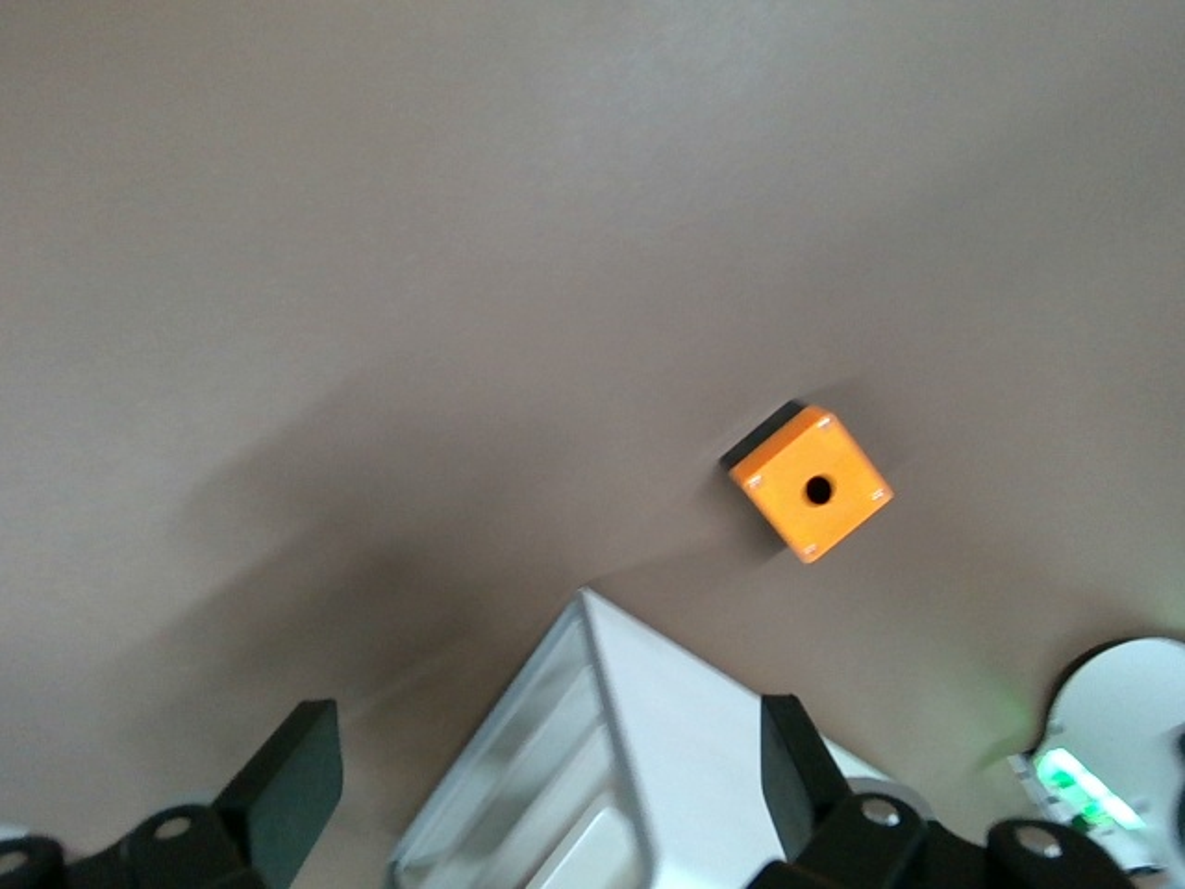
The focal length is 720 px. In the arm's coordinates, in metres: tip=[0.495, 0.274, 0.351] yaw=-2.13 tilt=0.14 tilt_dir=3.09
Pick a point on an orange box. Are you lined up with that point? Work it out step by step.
Orange box: at (800, 463)
Where the gripper would land: (542, 415)
Gap right in the image ≈ 0.168 m
Gap up in the image ≈ -0.026 m
Image right, in the arm's axes = (cos(yaw), sin(yaw)) = (cos(-2.13), sin(-2.13)) = (-0.531, -0.848)
Image up, in the arm's axes = (-sin(yaw), cos(yaw)) = (0.848, -0.531)
Move = gap right · image right + gap up · image up = 0.168 · (-0.531, -0.848) + (-0.026) · (0.848, -0.531) = (-0.111, -0.129) m
New position = tip + move = (0.495, 0.274) + (-0.111, -0.129) = (0.384, 0.145) m
Length of the move = √((-0.111)² + (-0.129)²) = 0.170 m
Lined up (within 0.02 m)? 0.170 ≥ 0.02, so no
